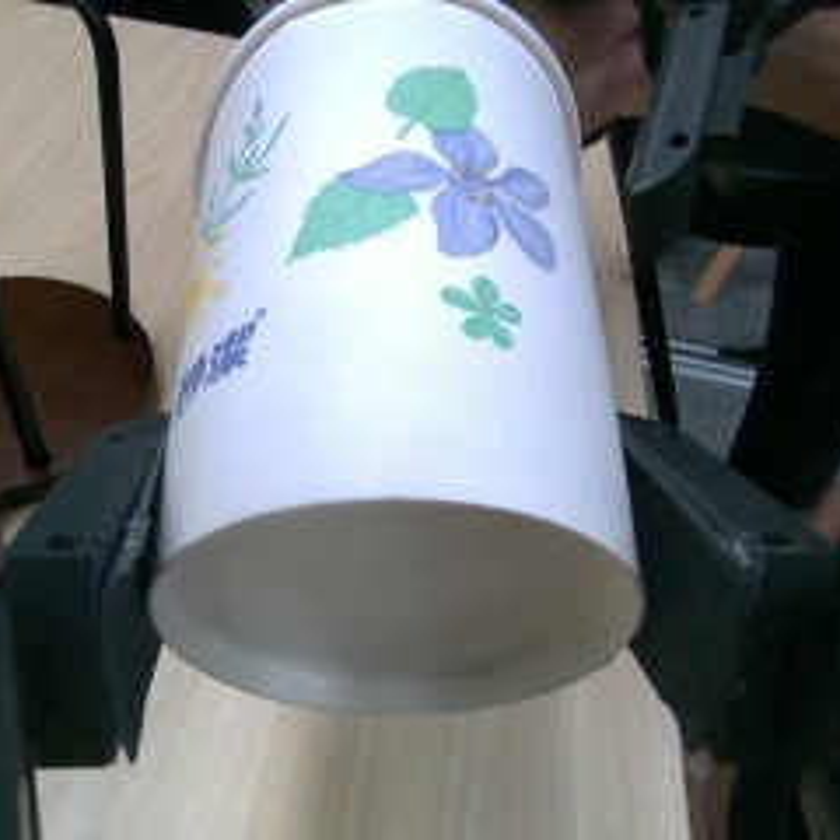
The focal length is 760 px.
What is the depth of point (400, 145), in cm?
8.0
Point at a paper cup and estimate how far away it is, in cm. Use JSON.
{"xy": [397, 575], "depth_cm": 6.9}
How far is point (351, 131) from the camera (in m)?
0.082
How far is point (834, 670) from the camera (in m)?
0.058
